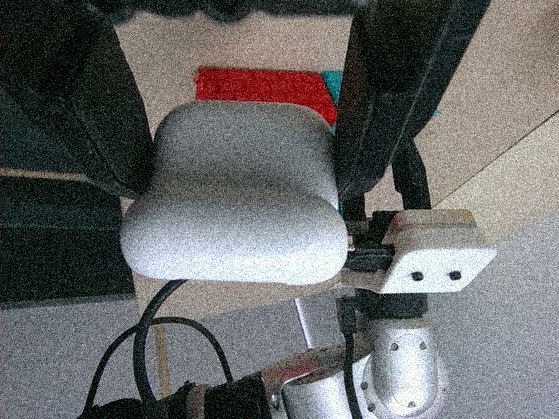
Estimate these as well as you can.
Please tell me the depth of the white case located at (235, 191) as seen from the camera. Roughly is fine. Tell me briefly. Close to 3 in.
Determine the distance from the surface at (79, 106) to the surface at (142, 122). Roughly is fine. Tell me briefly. approx 1 in
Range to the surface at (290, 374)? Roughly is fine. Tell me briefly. Roughly 9 in.
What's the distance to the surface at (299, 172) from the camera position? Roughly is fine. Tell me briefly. Around 3 in.
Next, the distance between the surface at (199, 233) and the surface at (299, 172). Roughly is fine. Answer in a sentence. My estimate is 1 in.
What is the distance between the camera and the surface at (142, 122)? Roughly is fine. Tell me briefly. 3 in from the camera.
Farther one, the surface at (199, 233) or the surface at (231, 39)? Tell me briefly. The surface at (231, 39), I'd say.
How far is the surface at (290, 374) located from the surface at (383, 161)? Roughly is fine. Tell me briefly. Just about 8 in.
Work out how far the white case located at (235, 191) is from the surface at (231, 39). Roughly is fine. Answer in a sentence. It's about 5 in.
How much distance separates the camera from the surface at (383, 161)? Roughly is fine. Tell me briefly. 3 in, roughly.
